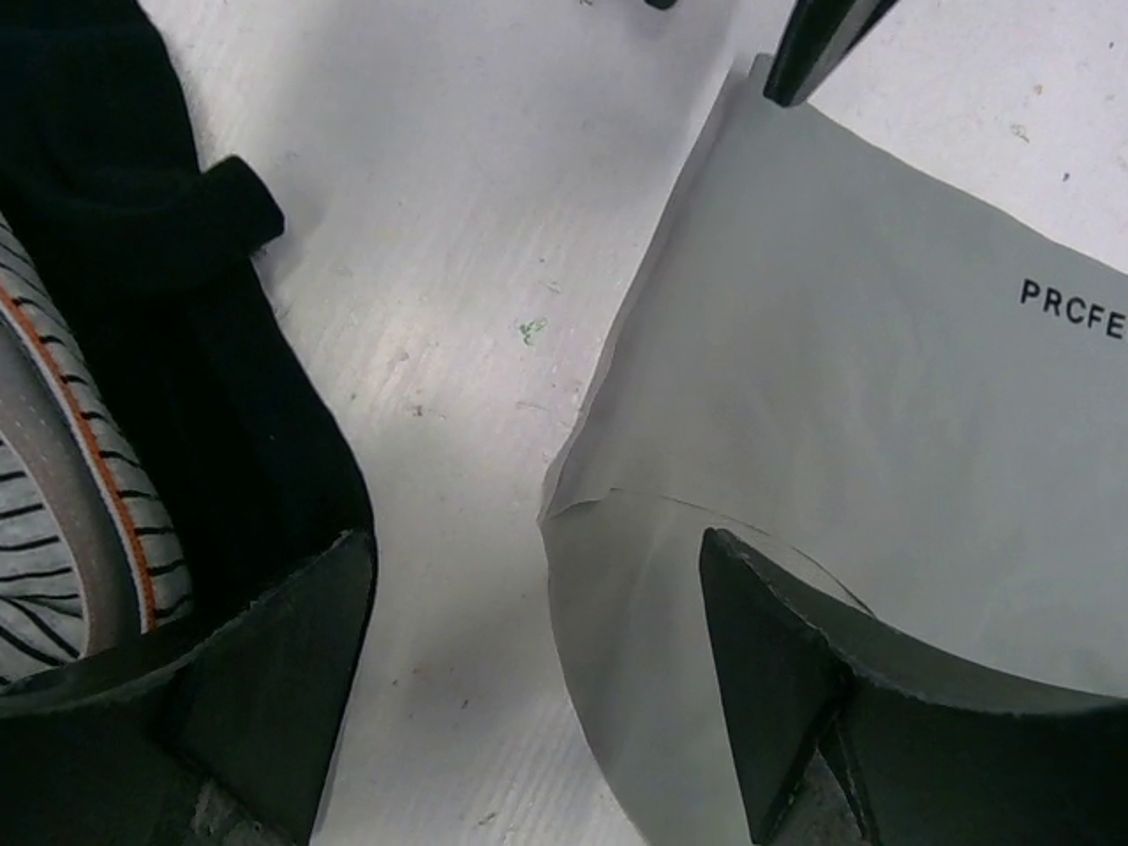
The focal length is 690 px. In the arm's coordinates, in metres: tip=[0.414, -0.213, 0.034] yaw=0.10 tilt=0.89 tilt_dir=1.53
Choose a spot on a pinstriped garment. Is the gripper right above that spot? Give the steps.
Pinstriped garment: pixel (53, 529)
Where the gripper would land: (526, 530)
Gap right in the image ≈ -0.079 m
Gap up in the image ≈ 0.007 m
Image right, in the arm's axes = (cos(yaw), sin(yaw)) = (cos(0.10), sin(0.10)) = (0.995, 0.100)
Image up, in the arm's axes = (-sin(yaw), cos(yaw)) = (-0.100, 0.995)
Move = gap right × image right + gap up × image up = -0.079 × (0.995, 0.100) + 0.007 × (-0.100, 0.995) = (-0.079, -0.001) m
Target = tip + move = (0.414, -0.213) + (-0.079, -0.001) = (0.335, -0.214) m
Length of the move = √((-0.079)² + (-0.001)²) = 0.079 m
Lined up (within 0.02 m)? 0.079 ≥ 0.02, so no
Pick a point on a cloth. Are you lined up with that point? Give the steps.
Cloth: pixel (256, 406)
Where the gripper would land: (526, 530)
Gap right in the image ≈ -0.058 m
Gap up in the image ≈ 0.028 m
Image right, in the arm's axes = (cos(yaw), sin(yaw)) = (cos(0.10), sin(0.10)) = (0.995, 0.100)
Image up, in the arm's axes = (-sin(yaw), cos(yaw)) = (-0.100, 0.995)
Move = gap right × image right + gap up × image up = -0.058 × (0.995, 0.100) + 0.028 × (-0.100, 0.995) = (-0.061, 0.022) m
Target = tip + move = (0.414, -0.213) + (-0.061, 0.022) = (0.353, -0.191) m
Length of the move = √((-0.061)² + 0.022²) = 0.065 m
Lined up (within 0.02 m)? 0.065 ≥ 0.02, so no
